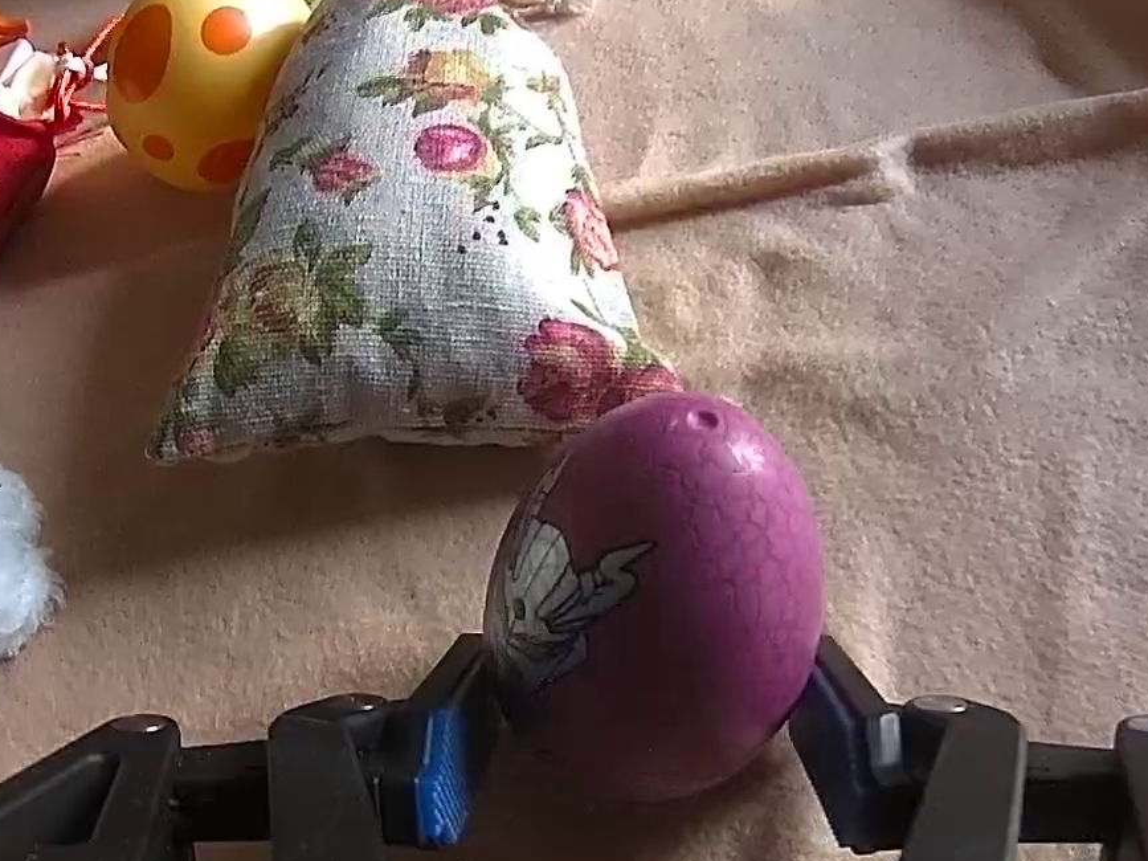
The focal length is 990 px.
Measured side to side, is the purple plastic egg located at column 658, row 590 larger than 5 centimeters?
No.
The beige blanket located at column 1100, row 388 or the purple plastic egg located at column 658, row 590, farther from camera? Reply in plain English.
Between the beige blanket located at column 1100, row 388 and the purple plastic egg located at column 658, row 590, the one lying at greater depth is the beige blanket.
